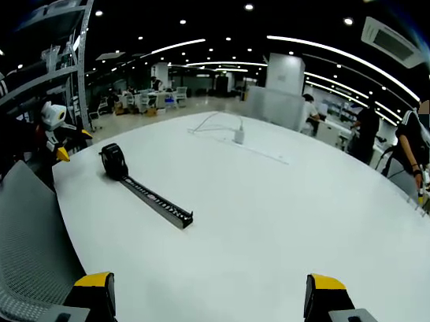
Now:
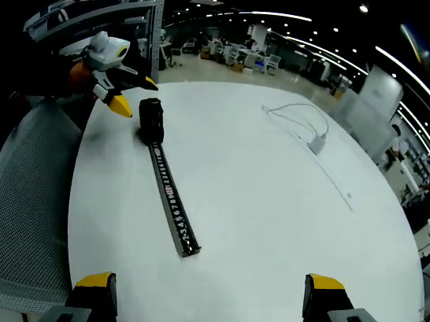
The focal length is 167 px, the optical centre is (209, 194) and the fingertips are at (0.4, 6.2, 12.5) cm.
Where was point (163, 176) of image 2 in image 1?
[142, 191]
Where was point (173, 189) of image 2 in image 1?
[154, 194]
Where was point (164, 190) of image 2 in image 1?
[148, 198]
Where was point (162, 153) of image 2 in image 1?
[133, 180]
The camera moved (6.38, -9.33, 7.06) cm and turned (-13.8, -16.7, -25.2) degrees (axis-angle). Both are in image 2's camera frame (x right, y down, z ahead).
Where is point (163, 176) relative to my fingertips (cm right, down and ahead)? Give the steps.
In image 1: (142, 191)
Lens distortion: too large to triangulate
Depth: about 26.7 cm
Right of the camera: about -7.6 cm
Down from the camera: about -2.9 cm
From the fingertips = (right, down, depth) - fingertips = (-7.6, -2.9, 26.7) - (0.4, 6.2, 12.5) = (-8.0, -9.1, 14.2) cm
If I closed now, would that point be between the fingertips? no
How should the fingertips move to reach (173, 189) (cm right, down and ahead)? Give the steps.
In image 1: (154, 194)
Lens distortion: small
Corrected for the turn = (154, 194) rotated by (13.8, 16.7, 25.2) degrees = (216, 142)
Disparity in y = 142 - 189 = -47 px
Pixels from centre = 142 - 194 = -52 px
Depth = (focal length * move down - pixels from centre * move ahead) / disparity = (167 * (-9.33) - (-52) * 7.06) / (-47) = (-1558.11 - (-367.12)) / (-47) = -1190.99 / (-47) = 25.3 cm
Right of the camera = (x - centre x) * depth / focal length = (173 - 209) * 25.3 / 167 = -5.5 cm
Down from the camera = (y - centre y) * depth / focal length = (189 - 194) * 25.3 / 167 = -0.8 cm
From the fingertips = (right, down, depth) - fingertips = (-5.5, -0.8, 25.3) - (0.4, 6.2, 12.5) = (-5.9, -7.0, 12.8) cm
If I closed now, would that point be between the fingertips? no
